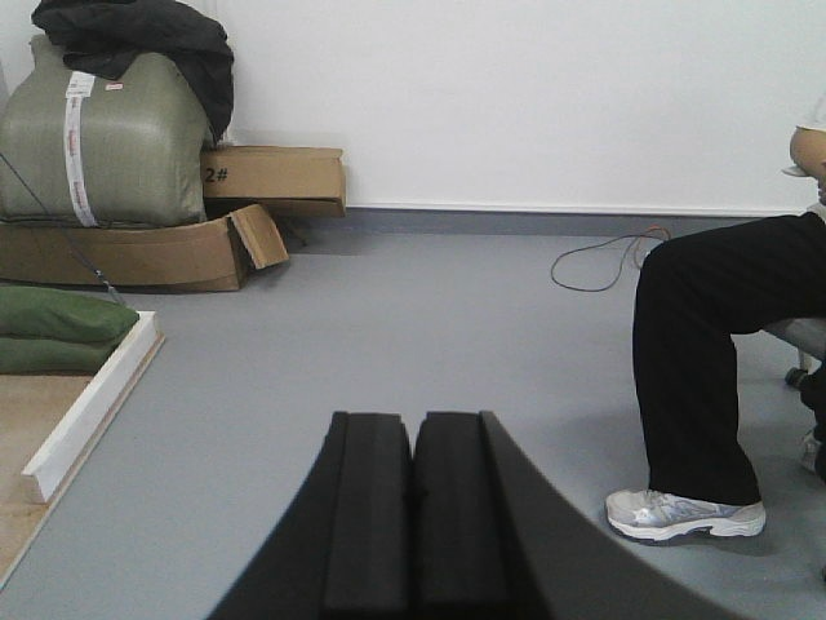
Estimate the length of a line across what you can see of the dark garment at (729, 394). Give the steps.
True size: about 51.0 cm
Endpoints: (729, 227), (729, 503)
Size in the image = 503 - 227 = 276 px
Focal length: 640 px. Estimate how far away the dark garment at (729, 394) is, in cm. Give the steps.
Depth = focal length * true size / size in the image = 640 * 51.0 / 276 = 118.3 cm
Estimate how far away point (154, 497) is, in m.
1.315
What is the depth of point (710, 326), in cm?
118.0
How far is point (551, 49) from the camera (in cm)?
225.9
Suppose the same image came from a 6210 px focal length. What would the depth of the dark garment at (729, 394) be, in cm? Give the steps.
Depth = focal length * true size / size in the image = 6210 * 51.0 / 276 = 1147.5 cm
